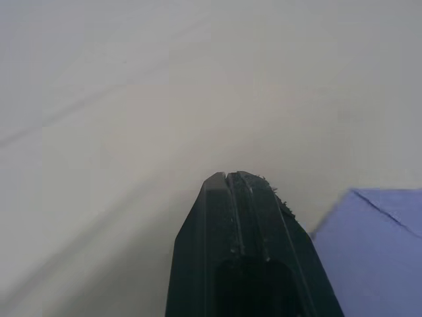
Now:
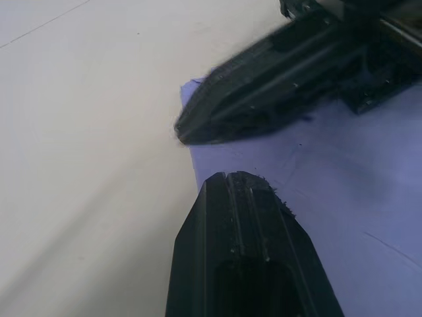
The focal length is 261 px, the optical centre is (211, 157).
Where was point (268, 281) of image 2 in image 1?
on the gripper
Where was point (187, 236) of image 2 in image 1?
on the gripper
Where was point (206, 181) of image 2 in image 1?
on the gripper
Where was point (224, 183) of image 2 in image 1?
on the gripper
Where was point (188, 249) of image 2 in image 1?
on the gripper
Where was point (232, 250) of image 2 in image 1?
on the gripper
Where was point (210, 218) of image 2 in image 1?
on the gripper
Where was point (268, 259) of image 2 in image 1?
on the gripper
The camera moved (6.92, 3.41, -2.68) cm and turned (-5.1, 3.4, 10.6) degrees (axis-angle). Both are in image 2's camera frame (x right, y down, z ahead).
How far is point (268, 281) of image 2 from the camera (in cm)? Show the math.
Same point in image 1: it moves with the camera, so can't triangulate
Estimated depth ≈ 5.5 cm
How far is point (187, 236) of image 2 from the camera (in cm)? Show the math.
Same point in image 1: it moves with the camera, so can't triangulate
Estimated depth ≈ 6.5 cm
